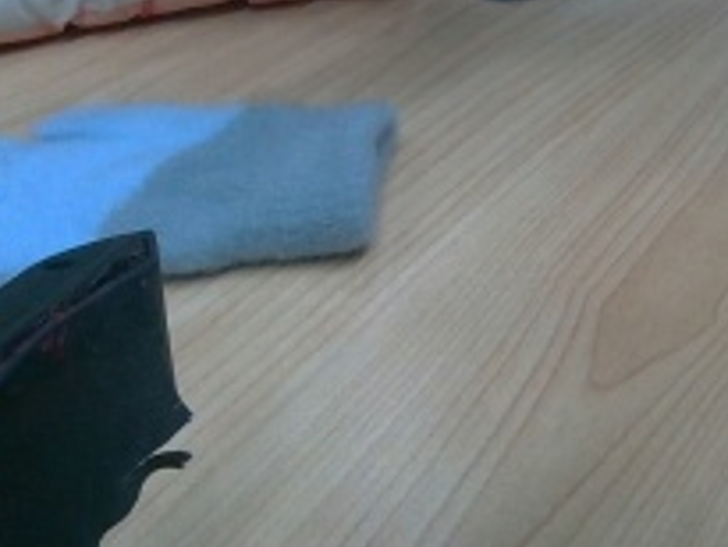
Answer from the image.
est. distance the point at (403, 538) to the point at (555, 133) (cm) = 13.2
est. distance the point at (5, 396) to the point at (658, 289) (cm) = 14.2
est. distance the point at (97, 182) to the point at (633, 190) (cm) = 14.0
